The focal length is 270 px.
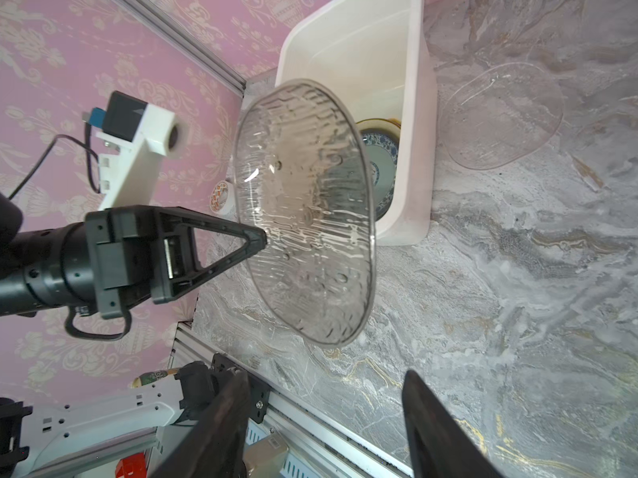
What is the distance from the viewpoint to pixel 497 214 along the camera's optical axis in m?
0.370

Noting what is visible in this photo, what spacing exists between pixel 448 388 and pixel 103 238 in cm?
41.8

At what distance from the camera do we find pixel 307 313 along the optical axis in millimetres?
208

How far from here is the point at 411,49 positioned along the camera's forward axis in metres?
0.293

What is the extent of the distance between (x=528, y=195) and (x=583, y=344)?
0.175m

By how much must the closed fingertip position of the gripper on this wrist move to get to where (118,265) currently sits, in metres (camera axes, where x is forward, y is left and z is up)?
(0.076, 0.127, 0.033)

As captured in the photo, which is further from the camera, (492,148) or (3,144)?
(3,144)

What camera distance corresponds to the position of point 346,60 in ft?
1.520

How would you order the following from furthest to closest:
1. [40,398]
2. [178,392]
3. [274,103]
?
[40,398], [178,392], [274,103]

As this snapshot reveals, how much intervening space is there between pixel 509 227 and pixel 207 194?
788 mm

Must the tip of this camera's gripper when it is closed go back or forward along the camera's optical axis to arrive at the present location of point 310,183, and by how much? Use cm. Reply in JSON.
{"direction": "forward", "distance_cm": 7.9}

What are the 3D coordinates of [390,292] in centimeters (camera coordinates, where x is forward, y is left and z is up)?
(44.3, -11.8, -8.2)

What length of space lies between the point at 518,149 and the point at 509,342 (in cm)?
24.5

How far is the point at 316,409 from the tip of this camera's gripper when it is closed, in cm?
45.9

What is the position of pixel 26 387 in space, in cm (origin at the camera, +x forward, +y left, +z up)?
(58.4, 61.5, -29.3)

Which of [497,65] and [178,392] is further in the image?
[178,392]

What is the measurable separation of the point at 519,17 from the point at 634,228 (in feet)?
1.074

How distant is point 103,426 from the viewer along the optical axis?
389 mm

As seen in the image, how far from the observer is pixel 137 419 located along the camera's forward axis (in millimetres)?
422

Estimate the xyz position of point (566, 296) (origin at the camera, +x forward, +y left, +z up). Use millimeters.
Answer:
(313, -292, -63)

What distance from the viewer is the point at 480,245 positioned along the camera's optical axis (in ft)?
1.232

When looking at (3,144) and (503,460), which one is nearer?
(503,460)

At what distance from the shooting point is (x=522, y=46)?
38.7 centimetres

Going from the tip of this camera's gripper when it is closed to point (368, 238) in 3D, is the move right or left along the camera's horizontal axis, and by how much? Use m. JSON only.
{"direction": "right", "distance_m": 0.027}

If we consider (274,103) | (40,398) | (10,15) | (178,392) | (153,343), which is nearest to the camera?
(274,103)

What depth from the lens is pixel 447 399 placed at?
37.0cm

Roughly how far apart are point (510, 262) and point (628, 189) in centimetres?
13.9
